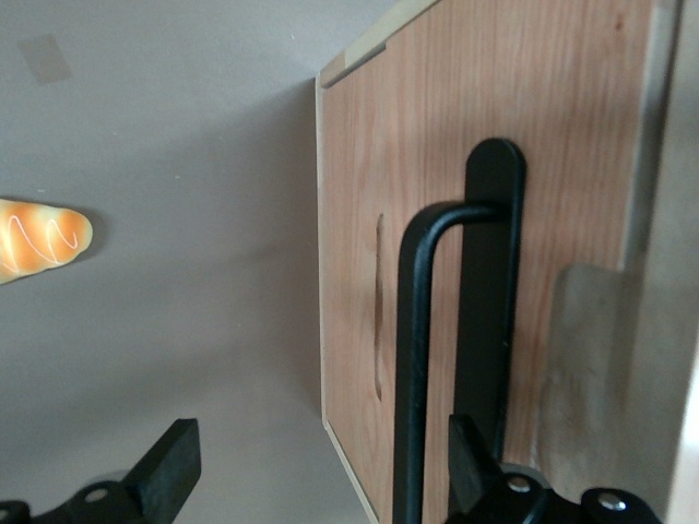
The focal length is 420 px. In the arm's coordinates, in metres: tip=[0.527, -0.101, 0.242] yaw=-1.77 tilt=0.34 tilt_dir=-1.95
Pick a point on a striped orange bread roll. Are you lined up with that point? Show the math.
Striped orange bread roll: at (42, 237)
Where the gripper would land: (251, 271)
Offset right in the picture ≈ -0.147 m
Offset up in the picture ≈ 0.044 m
Picture right, in the arm's axes = (cos(yaw), sin(yaw)) = (cos(-1.77), sin(-1.77)) = (-0.198, -0.980)
Picture up, in the arm's axes = (-sin(yaw), cos(yaw)) = (0.980, -0.198)
Move = offset right · picture right + offset up · picture up = -0.147 · (-0.198, -0.980) + 0.044 · (0.980, -0.198) = (0.072, 0.135) m
New position = tip + move = (0.527, -0.101) + (0.072, 0.135) = (0.599, 0.034) m
Length of the move = √(0.072² + 0.135²) = 0.153 m
Lined up (within 0.02 m)? 0.153 ≥ 0.02, so no
